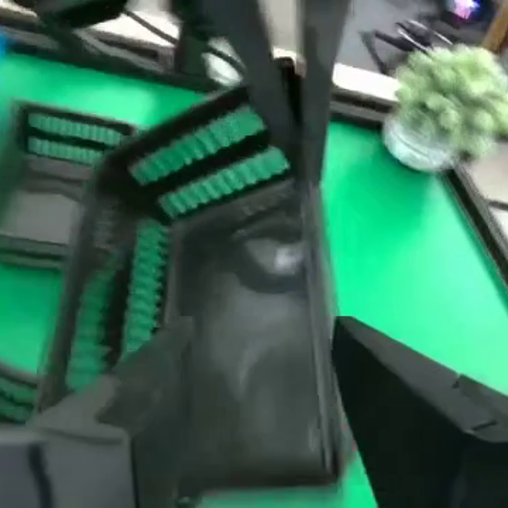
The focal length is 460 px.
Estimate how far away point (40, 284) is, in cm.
33.6
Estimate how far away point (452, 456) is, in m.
0.06
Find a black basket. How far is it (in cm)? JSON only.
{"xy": [58, 140], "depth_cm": 40.6}
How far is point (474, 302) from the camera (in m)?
0.45
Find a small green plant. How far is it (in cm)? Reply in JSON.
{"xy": [460, 106], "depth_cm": 49.8}
